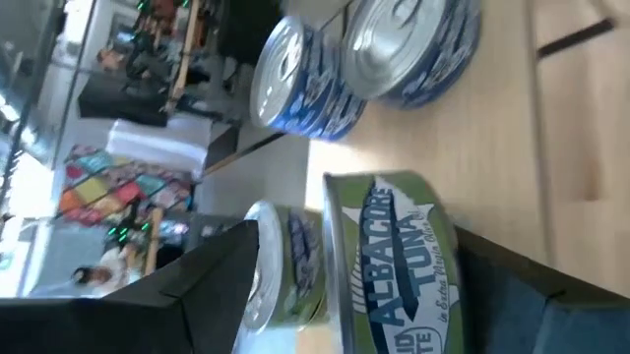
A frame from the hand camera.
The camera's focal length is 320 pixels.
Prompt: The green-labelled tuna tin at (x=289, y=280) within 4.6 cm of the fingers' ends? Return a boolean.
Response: false

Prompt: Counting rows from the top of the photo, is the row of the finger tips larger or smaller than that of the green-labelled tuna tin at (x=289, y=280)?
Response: smaller

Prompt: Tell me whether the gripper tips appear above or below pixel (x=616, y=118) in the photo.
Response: below

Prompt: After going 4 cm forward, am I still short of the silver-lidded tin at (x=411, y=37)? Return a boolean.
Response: true

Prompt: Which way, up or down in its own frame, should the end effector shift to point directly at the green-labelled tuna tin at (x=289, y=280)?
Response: down

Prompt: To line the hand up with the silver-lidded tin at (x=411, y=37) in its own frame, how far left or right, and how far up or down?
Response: 4 cm to the right and 7 cm up

